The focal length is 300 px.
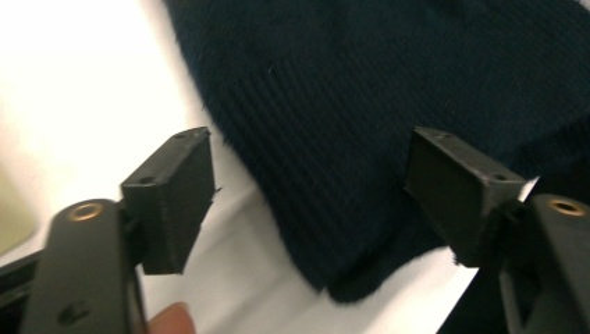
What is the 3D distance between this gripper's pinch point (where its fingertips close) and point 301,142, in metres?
0.006

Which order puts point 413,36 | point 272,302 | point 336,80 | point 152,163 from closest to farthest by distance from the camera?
point 152,163
point 272,302
point 336,80
point 413,36

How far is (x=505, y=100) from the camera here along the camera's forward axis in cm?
16.2

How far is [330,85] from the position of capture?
128 mm

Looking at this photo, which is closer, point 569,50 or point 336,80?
point 336,80

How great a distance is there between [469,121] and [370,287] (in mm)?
95

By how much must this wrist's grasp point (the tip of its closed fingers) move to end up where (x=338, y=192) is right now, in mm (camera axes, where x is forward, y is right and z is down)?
(1, 11, 14)

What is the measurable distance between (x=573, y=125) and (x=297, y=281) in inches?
6.70

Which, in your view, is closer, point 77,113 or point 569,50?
point 77,113

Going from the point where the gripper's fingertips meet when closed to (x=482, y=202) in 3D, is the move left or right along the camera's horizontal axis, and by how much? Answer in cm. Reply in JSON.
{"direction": "right", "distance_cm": 4.1}

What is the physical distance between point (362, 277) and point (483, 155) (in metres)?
0.058

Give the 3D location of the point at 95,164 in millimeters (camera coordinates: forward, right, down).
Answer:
(113, -75, -1)

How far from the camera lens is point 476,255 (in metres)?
0.078

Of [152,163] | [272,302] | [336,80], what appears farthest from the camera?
[336,80]

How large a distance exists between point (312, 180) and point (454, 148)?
0.046 m

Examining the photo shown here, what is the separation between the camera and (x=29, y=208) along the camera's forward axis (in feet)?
0.337

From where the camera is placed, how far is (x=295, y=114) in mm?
114

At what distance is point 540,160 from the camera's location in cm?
15.1

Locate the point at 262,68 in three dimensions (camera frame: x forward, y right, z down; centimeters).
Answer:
(11.7, -1.3, -3.8)

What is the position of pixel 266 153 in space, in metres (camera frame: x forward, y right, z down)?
(0.109, -0.010, -0.005)

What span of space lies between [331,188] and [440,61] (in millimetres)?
104

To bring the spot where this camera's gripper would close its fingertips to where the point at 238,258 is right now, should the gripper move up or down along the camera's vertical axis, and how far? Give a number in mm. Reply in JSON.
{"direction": "down", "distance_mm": 38}

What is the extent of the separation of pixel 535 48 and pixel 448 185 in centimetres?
15.1

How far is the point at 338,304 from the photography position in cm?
11.0

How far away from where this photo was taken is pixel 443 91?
0.499 ft

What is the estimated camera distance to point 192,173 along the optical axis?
0.087 meters
